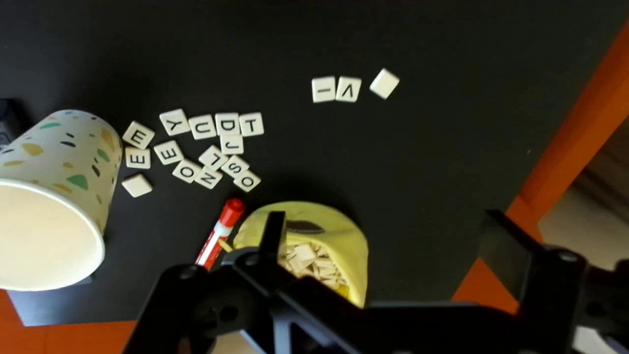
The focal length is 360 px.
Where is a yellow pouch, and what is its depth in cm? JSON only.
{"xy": [347, 228], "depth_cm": 36.0}
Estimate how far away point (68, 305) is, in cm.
40.6
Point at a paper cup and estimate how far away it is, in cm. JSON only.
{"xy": [63, 157], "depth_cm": 22.2}
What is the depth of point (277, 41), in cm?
26.8
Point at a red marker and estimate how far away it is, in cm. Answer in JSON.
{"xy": [213, 244], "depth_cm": 36.0}
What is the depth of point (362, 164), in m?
0.353
